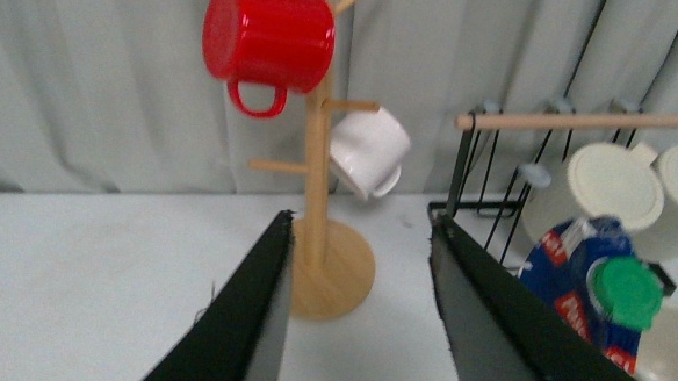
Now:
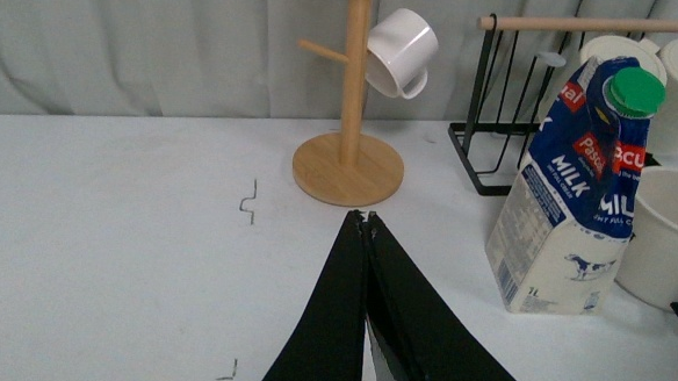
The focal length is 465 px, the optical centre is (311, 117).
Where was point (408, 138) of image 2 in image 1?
[383, 220]
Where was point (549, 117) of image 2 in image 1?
[529, 263]
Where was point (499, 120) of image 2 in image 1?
[484, 195]
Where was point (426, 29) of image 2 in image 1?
[396, 129]
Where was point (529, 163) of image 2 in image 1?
hidden
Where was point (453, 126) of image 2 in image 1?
[432, 205]
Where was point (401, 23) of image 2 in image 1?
[367, 126]
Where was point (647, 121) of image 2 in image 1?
[640, 328]
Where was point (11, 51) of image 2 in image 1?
out of view
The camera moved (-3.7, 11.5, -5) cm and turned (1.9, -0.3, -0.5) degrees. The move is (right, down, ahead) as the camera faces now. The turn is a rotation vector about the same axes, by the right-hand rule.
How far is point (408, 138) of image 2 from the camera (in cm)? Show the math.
In image 1: (383, 220)
Lens distortion: small
With the camera's turn undone = (383, 220) rotated by (-1.9, 0.3, 0.5) degrees = (385, 237)
Parallax in y = 237 - 138 = 99 px
Pixels from centre = 237 - 117 = 120 px
Depth = (focal length × move down - pixels from centre × move ahead) / parallax = (465 × 11.5 - 120 × (-5)) / 99 = (5347.5 - (-600)) / 99 = 5947.5 / 99 = 60.1 cm
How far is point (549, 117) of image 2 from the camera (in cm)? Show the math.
In image 1: (529, 263)
Lens distortion: small
With the camera's turn undone = (529, 263) rotated by (-1.9, 0.3, 0.5) degrees = (533, 282)
Parallax in y = 282 - 117 = 165 px
Pixels from centre = 282 - 117 = 165 px
Depth = (focal length × move down - pixels from centre × move ahead) / parallax = (465 × 11.5 - 165 × (-5)) / 165 = (5347.5 - (-825)) / 165 = 6172.5 / 165 = 37.4 cm
